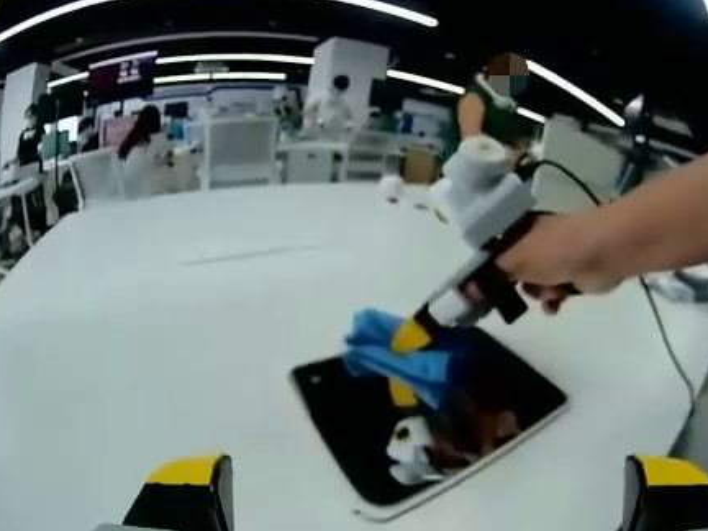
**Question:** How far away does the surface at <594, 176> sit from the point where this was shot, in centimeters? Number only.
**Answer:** 129.5

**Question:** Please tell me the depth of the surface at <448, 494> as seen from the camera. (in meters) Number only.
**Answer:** 0.191

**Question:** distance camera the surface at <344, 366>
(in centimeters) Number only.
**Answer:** 31.2

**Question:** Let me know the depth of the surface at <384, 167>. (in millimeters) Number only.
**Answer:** 3450

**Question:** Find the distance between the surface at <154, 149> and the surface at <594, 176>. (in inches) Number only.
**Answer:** 105.3

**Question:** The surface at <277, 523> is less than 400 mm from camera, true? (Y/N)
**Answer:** Y.

